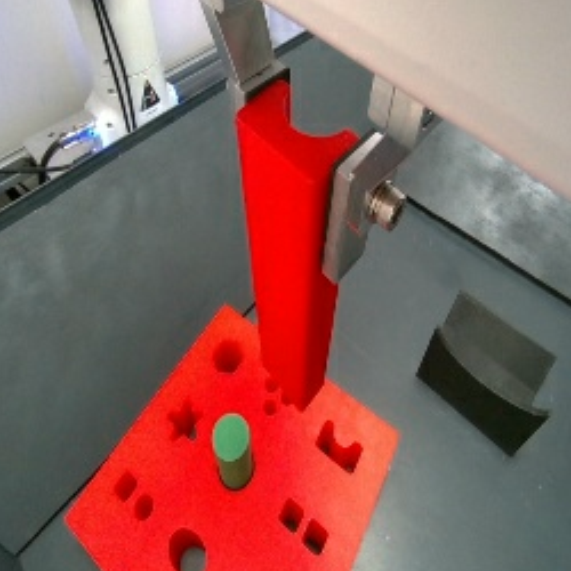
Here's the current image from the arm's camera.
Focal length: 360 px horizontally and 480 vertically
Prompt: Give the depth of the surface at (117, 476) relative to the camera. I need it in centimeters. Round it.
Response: 33

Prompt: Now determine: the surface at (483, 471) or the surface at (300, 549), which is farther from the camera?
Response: surface at (483, 471)

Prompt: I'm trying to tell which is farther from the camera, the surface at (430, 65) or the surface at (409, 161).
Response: surface at (409, 161)

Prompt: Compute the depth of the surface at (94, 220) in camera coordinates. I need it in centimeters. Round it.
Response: 39

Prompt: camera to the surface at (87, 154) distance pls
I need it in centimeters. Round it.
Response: 59

